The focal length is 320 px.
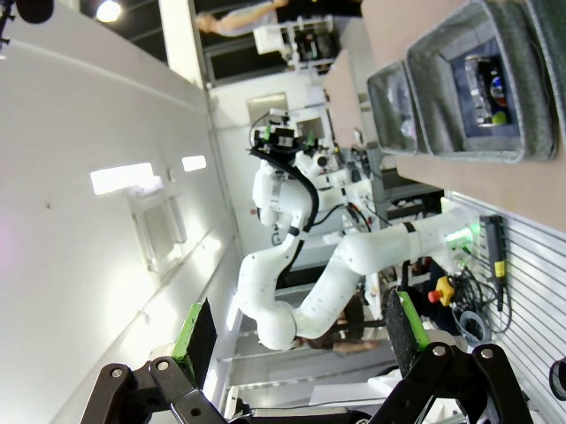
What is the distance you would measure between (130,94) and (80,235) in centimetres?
164.1

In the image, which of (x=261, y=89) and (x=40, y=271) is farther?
(x=261, y=89)

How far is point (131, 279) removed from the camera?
2.341m

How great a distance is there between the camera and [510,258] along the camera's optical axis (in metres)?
0.664

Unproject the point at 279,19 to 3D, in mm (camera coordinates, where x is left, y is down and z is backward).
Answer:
(28, -1817, -2596)

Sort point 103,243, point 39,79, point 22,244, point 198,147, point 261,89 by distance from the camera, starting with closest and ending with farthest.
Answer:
1. point 22,244
2. point 39,79
3. point 103,243
4. point 198,147
5. point 261,89

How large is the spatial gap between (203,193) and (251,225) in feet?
5.027

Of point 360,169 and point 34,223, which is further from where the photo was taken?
point 360,169

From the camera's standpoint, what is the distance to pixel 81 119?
2017 millimetres

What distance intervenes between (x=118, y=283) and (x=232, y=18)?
2415 millimetres

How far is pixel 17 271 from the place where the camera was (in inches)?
49.53

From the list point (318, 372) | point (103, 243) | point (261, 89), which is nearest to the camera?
point (103, 243)

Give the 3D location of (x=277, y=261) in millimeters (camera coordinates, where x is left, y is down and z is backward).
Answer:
(13, 119, -895)

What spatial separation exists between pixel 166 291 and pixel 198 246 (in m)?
1.103

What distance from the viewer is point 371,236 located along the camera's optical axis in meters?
0.868

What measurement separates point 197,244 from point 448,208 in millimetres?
3343

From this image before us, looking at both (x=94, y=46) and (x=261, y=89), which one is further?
(x=261, y=89)

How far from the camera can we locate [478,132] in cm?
50.1

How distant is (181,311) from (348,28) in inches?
148.40

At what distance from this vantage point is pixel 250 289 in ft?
2.870

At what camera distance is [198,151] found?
460.0 centimetres

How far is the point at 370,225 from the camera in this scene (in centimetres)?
214.1

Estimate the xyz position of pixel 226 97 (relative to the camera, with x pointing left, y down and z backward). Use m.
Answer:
(0.962, -2.098, -5.349)
